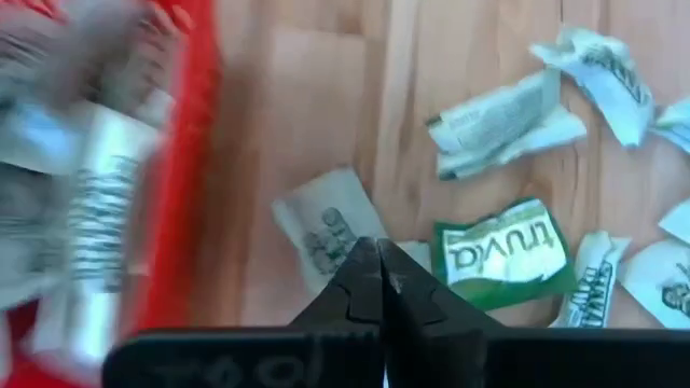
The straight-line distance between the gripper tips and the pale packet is 0.031 meters.
